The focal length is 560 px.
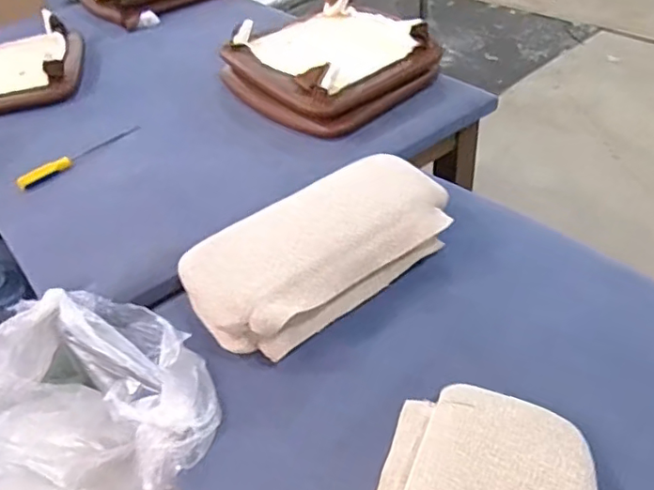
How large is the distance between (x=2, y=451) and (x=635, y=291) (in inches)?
46.71

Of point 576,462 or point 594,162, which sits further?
point 594,162

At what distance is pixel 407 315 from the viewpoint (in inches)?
35.32

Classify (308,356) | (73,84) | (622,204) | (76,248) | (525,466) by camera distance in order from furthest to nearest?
(622,204), (73,84), (76,248), (308,356), (525,466)

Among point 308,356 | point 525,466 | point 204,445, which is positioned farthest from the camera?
point 308,356

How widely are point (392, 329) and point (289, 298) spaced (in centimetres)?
17.8

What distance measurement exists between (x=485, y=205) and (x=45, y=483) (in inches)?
36.78

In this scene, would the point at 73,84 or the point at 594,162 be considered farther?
the point at 594,162

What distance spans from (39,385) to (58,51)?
106.5 cm

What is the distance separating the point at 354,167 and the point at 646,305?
52.3 centimetres

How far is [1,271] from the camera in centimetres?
135.1

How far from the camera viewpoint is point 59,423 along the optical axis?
1101mm

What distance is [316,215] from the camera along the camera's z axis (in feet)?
3.042

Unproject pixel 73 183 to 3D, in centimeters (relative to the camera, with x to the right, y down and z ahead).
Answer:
(-57.1, -13.9, 129.1)

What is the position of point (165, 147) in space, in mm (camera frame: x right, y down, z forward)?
(-384, -232, 1361)

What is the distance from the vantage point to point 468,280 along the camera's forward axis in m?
0.928

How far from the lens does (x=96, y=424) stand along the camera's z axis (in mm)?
1097

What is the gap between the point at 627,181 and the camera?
2450 mm

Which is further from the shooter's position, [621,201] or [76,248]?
[621,201]

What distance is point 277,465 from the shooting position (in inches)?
29.88

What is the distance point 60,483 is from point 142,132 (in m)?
0.801

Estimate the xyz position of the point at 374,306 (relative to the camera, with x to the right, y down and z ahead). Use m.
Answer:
(0.077, 0.100, 0.913)

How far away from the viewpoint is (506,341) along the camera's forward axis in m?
0.858
